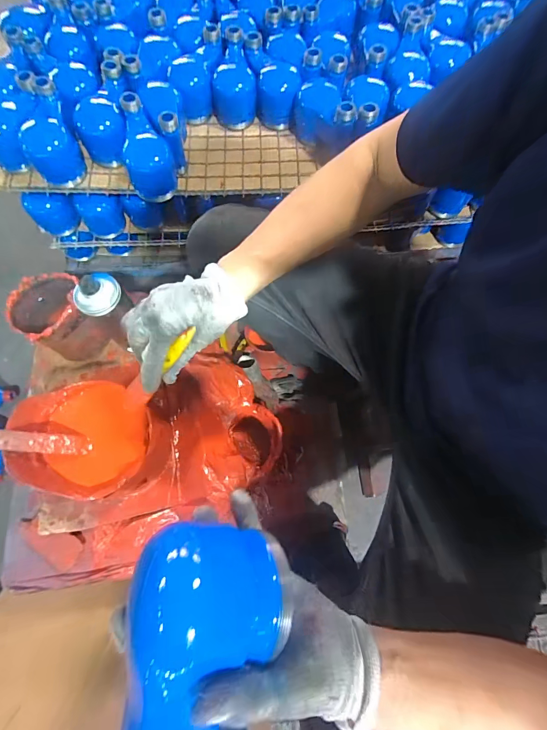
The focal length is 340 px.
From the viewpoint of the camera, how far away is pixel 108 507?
518 millimetres

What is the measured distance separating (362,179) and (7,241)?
1.05m

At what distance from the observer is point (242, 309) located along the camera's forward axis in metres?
0.40

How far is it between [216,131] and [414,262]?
51.0 centimetres

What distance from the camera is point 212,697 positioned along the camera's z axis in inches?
6.72

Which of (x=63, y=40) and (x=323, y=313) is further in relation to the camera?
(x=63, y=40)

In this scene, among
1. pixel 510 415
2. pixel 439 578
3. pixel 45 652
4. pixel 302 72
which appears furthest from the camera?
pixel 302 72

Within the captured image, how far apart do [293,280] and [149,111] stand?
438mm

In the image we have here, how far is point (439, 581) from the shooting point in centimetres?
33.2

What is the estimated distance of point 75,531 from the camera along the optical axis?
20.12 inches

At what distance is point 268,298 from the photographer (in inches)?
19.29

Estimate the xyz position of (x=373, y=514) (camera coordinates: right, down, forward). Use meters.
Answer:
(0.218, 0.325, 0.742)

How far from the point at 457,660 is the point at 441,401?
0.739ft

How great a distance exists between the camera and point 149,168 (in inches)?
22.61

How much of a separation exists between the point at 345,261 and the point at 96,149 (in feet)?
1.69

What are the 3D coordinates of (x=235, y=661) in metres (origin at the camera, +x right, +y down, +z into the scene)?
(-0.021, 0.164, 0.187)

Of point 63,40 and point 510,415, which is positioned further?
point 63,40

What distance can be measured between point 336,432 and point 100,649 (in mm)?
605

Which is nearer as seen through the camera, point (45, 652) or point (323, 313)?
point (323, 313)

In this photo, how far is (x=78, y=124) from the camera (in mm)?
596

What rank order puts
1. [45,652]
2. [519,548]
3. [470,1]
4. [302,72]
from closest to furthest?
[519,548] → [45,652] → [302,72] → [470,1]

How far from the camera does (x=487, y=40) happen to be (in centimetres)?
66.6

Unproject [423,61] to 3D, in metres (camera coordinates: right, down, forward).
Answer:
(0.290, -0.586, 0.666)
